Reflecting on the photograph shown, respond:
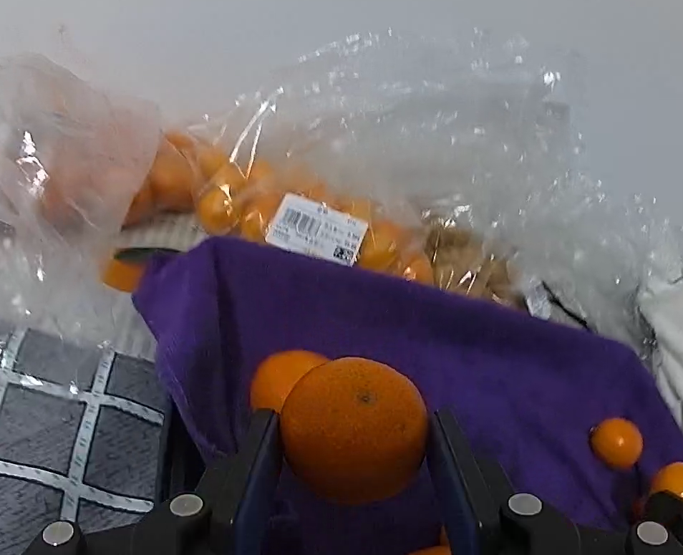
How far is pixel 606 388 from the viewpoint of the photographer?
0.929ft

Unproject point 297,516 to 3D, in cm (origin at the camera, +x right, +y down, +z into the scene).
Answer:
(-1.7, 8.7, 14.3)

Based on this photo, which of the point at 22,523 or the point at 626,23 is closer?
the point at 22,523

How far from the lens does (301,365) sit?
170mm

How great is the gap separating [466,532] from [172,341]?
0.121m

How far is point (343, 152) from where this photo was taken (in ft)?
0.999

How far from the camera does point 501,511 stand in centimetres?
7.0

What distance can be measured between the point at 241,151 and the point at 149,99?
105 millimetres

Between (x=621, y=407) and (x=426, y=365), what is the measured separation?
0.575 ft

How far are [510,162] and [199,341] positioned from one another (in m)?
0.299

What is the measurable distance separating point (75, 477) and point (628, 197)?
441mm

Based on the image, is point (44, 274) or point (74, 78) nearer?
point (44, 274)

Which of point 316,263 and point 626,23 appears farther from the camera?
point 626,23

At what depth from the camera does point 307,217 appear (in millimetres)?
279

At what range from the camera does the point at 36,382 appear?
143 mm

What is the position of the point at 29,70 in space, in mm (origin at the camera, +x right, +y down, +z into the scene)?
(-167, -114, 173)

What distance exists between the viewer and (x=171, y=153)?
0.926ft

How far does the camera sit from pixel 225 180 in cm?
27.5

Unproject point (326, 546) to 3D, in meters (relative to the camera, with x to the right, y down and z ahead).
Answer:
(-0.006, 0.098, 0.140)

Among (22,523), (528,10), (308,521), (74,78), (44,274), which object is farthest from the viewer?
(528,10)

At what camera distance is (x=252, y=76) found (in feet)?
1.015

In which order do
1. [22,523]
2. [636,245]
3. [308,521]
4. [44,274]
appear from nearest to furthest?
[22,523] < [308,521] < [44,274] < [636,245]

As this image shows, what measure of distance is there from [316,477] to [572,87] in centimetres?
40.2
